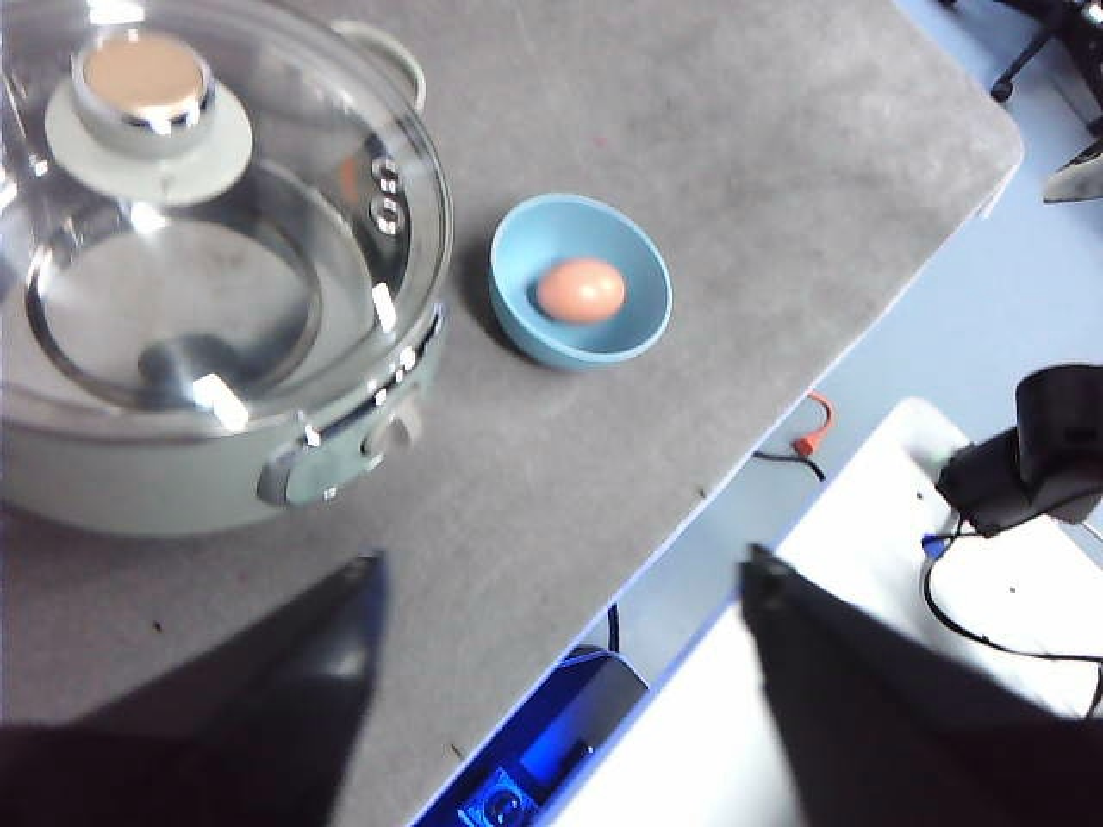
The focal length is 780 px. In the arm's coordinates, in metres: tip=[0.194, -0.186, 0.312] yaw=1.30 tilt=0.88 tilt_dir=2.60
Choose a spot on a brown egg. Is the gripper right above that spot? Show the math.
Brown egg: at (579, 292)
Spot straight below the gripper: (381, 741)
Offset right in the picture ≈ 0.090 m
Offset up in the picture ≈ 0.253 m
Picture right, in the arm's axes = (cos(yaw), sin(yaw)) = (cos(1.30), sin(1.30)) = (0.267, 0.964)
Picture up, in the arm's axes = (-sin(yaw), cos(yaw)) = (-0.964, 0.267)
Move = offset right · picture right + offset up · picture up = 0.090 · (0.267, 0.964) + 0.253 · (-0.964, 0.267) = (-0.220, 0.154) m
Goal = tip + move = (0.194, -0.186) + (-0.220, 0.154) = (-0.026, -0.032) m
Distance to move = √((-0.220)² + 0.154²) = 0.269 m
Lined up (within 0.02 m)? 0.269 ≥ 0.02, so no
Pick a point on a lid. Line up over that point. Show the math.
Lid: at (273, 242)
Spot straight below the gripper: (381, 741)
Offset right in the picture ≈ -0.090 m
Offset up in the picture ≈ 0.255 m
Picture right, in the arm's axes = (cos(yaw), sin(yaw)) = (cos(1.30), sin(1.30)) = (0.267, 0.964)
Picture up, in the arm's axes = (-sin(yaw), cos(yaw)) = (-0.964, 0.267)
Move = offset right · picture right + offset up · picture up = -0.090 · (0.267, 0.964) + 0.255 · (-0.964, 0.267) = (-0.270, -0.019) m
Goal = tip + move = (0.194, -0.186) + (-0.270, -0.019) = (-0.076, -0.205) m
Distance to move = √((-0.270)² + (-0.019)²) = 0.271 m
Lined up before moving (within 0.02 m)? 0.271 ≥ 0.02, so no
